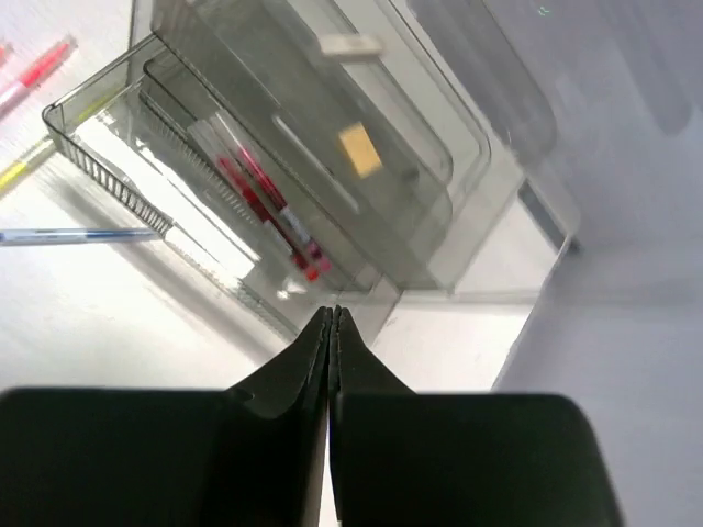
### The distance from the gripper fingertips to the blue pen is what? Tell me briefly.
Around 0.271 m, I'd say.

